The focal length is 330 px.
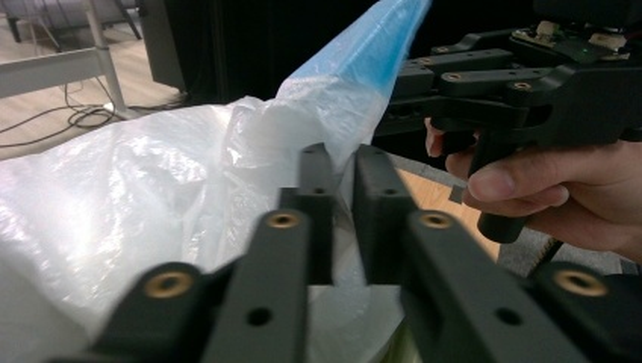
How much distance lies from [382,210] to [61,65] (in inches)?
82.38

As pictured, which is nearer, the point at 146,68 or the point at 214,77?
the point at 214,77

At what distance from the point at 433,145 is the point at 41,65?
2020mm

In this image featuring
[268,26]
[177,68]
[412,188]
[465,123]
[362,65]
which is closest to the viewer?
[362,65]

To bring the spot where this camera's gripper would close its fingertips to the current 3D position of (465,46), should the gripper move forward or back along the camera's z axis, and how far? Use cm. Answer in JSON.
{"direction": "forward", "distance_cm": 6.0}

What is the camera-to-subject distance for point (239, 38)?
1.549m

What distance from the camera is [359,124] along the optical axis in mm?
111

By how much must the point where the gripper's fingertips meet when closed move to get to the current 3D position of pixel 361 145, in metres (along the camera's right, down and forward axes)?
(0.009, -0.007, 0.002)

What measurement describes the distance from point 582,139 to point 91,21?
2115 millimetres

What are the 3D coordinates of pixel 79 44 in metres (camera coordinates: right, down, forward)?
(-1.799, -1.022, 2.428)

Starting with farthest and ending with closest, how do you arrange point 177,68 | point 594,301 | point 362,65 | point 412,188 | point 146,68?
point 146,68, point 177,68, point 412,188, point 362,65, point 594,301

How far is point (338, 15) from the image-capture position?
1287 millimetres

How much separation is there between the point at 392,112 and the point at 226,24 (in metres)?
1.587

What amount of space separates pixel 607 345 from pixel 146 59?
3274 mm

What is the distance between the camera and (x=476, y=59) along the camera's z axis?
0.149 meters

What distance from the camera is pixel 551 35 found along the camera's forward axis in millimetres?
148

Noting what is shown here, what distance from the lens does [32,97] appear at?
202.9 centimetres

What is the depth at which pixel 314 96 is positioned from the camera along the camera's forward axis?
0.108 meters

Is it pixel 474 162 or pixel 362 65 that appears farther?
pixel 474 162

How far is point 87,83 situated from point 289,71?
5.188 ft

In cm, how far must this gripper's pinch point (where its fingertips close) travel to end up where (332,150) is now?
0.6

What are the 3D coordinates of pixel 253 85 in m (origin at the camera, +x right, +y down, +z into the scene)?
(-0.352, -0.504, 1.720)

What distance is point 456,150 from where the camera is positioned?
172mm

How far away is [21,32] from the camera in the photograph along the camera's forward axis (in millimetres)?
2970

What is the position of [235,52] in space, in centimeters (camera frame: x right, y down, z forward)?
(-41.2, -62.5, 157.9)

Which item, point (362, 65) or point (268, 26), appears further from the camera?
point (268, 26)

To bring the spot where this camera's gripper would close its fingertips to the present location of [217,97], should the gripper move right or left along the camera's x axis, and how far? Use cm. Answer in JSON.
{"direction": "left", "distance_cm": 56.1}
